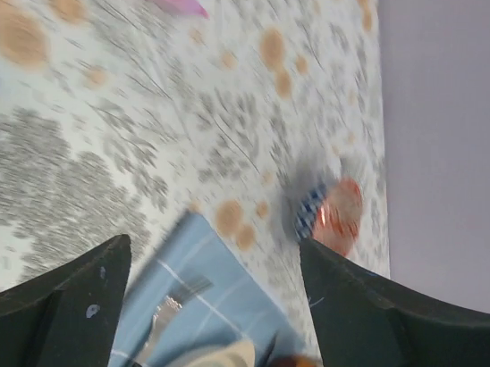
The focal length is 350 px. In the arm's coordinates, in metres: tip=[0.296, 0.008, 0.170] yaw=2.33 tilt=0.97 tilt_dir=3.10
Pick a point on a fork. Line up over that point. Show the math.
Fork: at (165, 312)
Where the gripper would land: (65, 191)
Error right in the picture ≈ 0.078 m
Error up in the picture ≈ -0.130 m
Picture right, in the arm's axes = (cos(yaw), sin(yaw)) = (cos(2.33), sin(2.33)) = (-0.688, 0.725)
Picture up, in the arm's axes = (-sin(yaw), cos(yaw)) = (-0.725, -0.688)
Move = error right × picture right + error up × picture up = 0.078 × (-0.688, 0.725) + (-0.130) × (-0.725, -0.688) = (0.041, 0.146) m
New position = tip + move = (0.296, 0.008) + (0.041, 0.146) = (0.337, 0.154) m
Distance to move = √(0.041² + 0.146²) = 0.152 m
Lined up before moving (within 0.02 m)? 0.152 ≥ 0.02, so no
